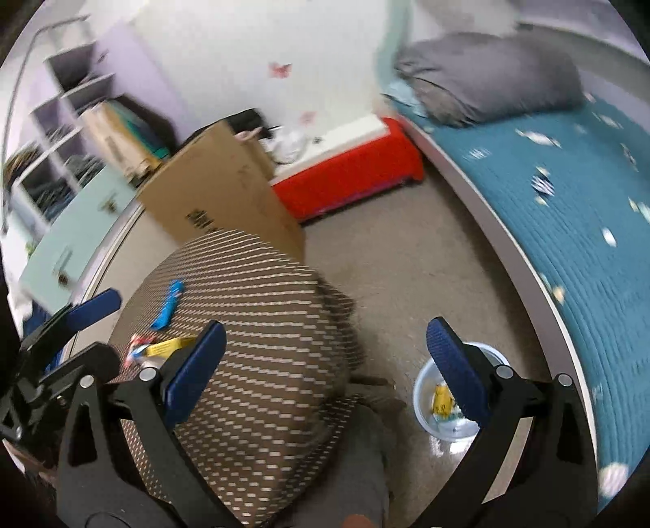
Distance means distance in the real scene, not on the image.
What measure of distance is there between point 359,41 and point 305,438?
1.607m

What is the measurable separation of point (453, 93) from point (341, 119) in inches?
32.38

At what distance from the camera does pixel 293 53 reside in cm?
107.8

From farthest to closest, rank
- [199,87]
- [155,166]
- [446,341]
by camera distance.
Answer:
[199,87] → [155,166] → [446,341]

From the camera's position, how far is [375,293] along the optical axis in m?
1.043

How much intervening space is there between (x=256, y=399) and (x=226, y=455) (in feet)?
0.223

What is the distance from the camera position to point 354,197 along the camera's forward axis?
54.48 inches

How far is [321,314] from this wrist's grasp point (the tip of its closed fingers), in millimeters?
107

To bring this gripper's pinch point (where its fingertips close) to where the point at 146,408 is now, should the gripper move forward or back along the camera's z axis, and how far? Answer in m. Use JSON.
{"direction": "back", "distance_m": 0.082}

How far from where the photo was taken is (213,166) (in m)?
0.842

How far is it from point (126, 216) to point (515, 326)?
170.4 cm

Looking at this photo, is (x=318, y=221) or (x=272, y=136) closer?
(x=272, y=136)

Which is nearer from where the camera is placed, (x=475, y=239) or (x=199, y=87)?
(x=475, y=239)

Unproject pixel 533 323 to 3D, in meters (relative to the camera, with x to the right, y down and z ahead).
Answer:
(0.496, 0.177, 0.428)

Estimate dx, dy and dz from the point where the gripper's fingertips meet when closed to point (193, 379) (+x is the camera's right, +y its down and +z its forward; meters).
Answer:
(-0.049, 0.010, -0.057)

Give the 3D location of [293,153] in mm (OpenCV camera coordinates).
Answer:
(-181, -541, 1315)

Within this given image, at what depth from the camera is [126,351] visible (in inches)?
13.38

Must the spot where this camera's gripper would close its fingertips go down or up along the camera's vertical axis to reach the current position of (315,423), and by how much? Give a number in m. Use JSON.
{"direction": "down", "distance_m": 0.111}

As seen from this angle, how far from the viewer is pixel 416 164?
4.070ft

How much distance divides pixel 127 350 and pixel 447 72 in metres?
1.285

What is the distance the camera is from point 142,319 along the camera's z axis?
0.379m

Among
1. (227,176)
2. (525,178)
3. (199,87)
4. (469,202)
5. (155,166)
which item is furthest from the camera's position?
(199,87)

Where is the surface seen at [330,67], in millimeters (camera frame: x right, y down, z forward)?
(23, -1049, 1158)

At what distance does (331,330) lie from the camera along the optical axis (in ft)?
0.778

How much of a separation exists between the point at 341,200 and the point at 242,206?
593mm

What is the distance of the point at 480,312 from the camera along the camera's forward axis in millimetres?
771

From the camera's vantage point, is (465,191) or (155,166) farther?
(155,166)
